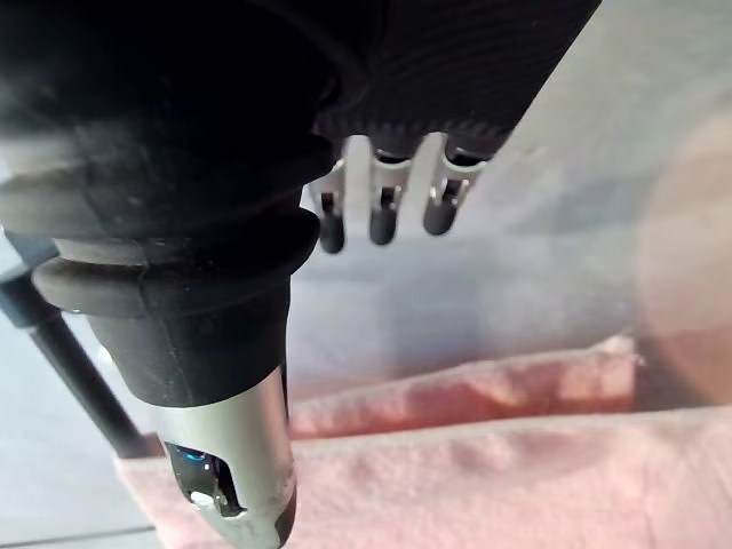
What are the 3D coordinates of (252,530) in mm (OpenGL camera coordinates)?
(-28, -64, -91)

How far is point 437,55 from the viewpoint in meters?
0.07

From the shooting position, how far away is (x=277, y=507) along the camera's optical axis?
93mm

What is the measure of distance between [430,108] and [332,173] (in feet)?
0.17

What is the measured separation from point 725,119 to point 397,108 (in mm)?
210

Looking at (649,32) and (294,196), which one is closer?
(294,196)

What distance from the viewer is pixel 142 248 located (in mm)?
55

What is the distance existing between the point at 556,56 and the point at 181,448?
11.4 cm

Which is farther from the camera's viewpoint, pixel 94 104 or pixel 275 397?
pixel 275 397

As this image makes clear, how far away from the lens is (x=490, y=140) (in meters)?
0.09

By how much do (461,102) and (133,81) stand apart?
0.07 meters

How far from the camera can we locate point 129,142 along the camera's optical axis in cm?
4.5

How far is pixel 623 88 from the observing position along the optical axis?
0.539 ft

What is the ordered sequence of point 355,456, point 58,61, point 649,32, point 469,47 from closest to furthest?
point 58,61
point 469,47
point 649,32
point 355,456

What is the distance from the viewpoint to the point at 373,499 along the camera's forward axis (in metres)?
0.24

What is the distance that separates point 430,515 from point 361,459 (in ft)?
0.22

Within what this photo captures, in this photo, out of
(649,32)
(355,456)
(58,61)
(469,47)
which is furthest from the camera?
(355,456)

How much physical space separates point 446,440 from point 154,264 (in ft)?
0.72

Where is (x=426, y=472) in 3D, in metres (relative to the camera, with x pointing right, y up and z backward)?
(0.046, -0.125, -0.235)

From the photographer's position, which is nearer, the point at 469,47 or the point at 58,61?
the point at 58,61

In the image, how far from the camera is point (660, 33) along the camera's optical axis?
15.4 cm

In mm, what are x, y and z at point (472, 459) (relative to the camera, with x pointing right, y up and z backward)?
(77, -114, -232)

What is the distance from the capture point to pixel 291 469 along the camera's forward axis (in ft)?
0.32
